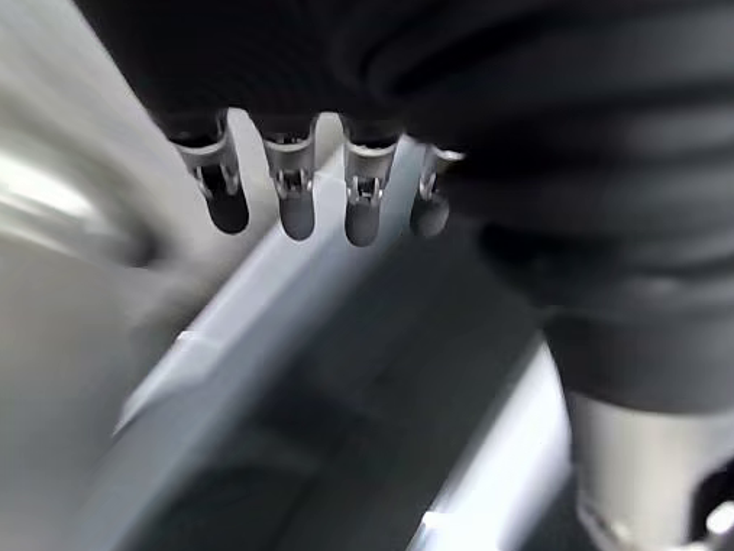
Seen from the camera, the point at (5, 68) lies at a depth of 49.4 cm.
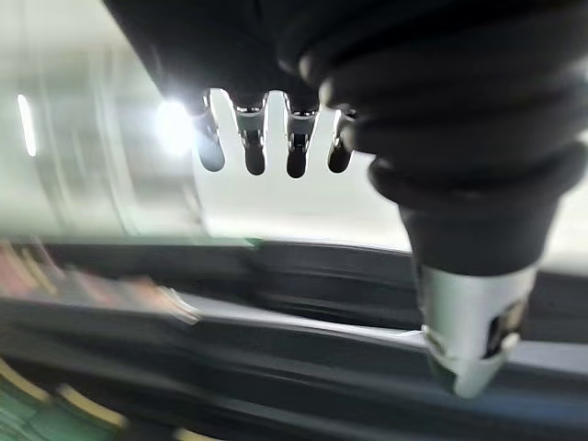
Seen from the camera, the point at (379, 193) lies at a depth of 6.4 cm.
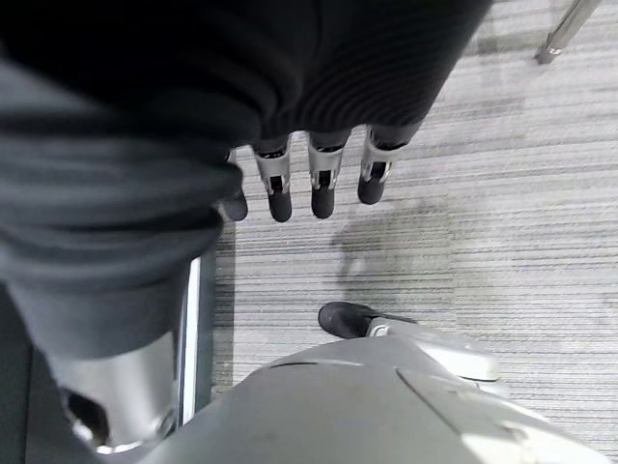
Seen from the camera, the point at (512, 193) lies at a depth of 51.0 cm.
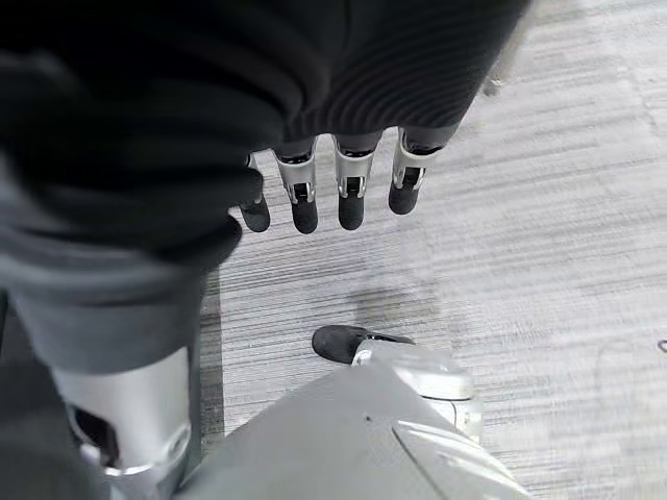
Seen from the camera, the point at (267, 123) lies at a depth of 6.1 cm.
